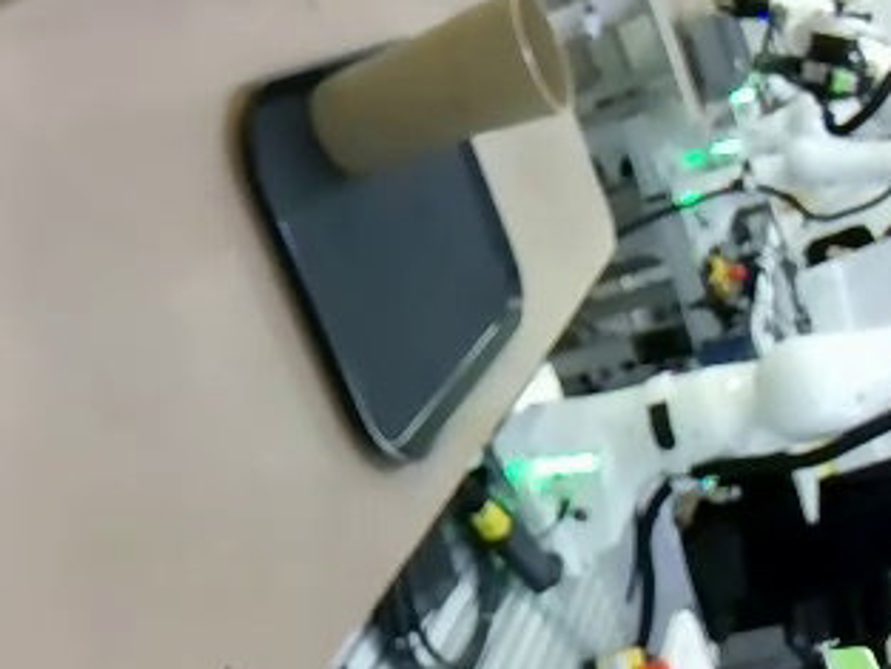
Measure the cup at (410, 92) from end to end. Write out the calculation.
Real span ~ 17.4 cm
Opposite edges: (313, 125), (559, 43)
Span in the image = sqrt((559 - 313)**2 + (125 - 43)**2) = 259 px
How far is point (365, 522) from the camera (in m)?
0.617
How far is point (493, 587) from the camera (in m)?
1.063
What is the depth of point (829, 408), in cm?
102.9
